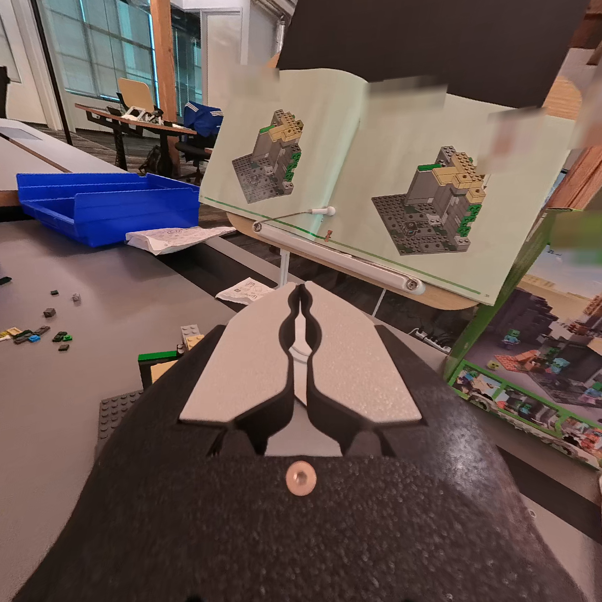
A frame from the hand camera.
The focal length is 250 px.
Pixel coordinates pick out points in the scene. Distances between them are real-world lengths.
(1) I'm wondering how far pixel (237, 237) is from pixel (557, 474).
Solution: Somewhere around 263.6 cm.
(2) So is pixel (237, 237) further from the camera than 100 cm, would you say? Yes or no?
Solution: yes
(3) Could you estimate how far pixel (381, 235) is from the camera?
Solution: Roughly 26.9 cm.
(4) Let me know whether pixel (112, 118) is farther from the camera than 400 cm. Yes or no?
Solution: no
(5) What's the z-distance of pixel (36, 404) from the camera?
Solution: It's about 25.4 cm away.
(6) How far is pixel (112, 118) to pixel (36, 404)?
Solution: 371.1 cm
